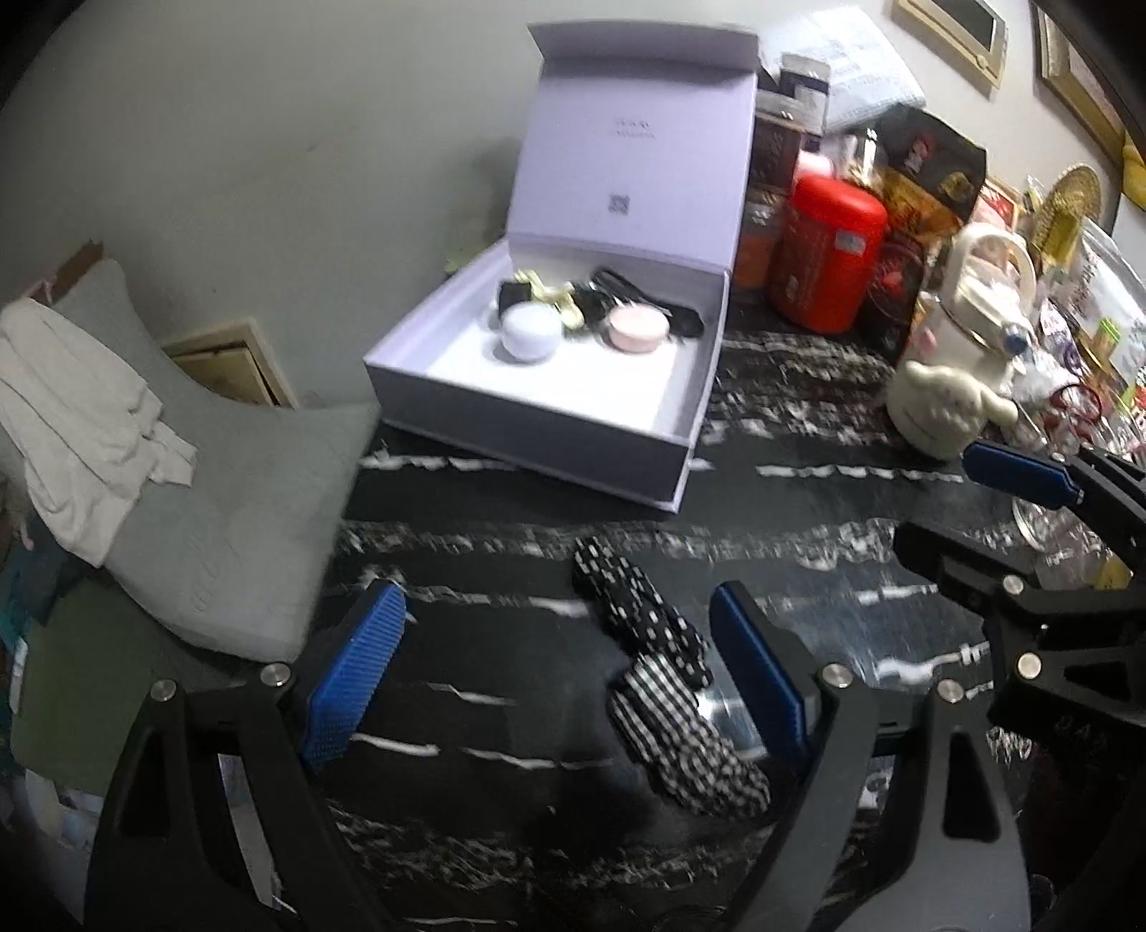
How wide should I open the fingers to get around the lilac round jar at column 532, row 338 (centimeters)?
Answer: 5.0 cm
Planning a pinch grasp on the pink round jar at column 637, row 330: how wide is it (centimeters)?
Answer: 5.6 cm
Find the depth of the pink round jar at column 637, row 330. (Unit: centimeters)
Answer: 35.1 cm
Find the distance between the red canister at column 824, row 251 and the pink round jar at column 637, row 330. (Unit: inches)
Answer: 8.1 in
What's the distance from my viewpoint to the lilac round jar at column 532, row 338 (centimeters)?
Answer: 33.8 cm
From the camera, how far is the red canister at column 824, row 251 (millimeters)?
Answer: 326 mm
